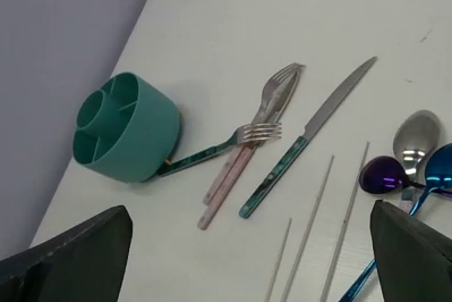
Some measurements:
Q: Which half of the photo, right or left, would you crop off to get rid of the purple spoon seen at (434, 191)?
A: right
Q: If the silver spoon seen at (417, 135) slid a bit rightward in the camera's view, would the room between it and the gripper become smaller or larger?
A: larger
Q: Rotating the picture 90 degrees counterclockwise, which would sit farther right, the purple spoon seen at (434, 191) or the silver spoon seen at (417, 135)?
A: the purple spoon
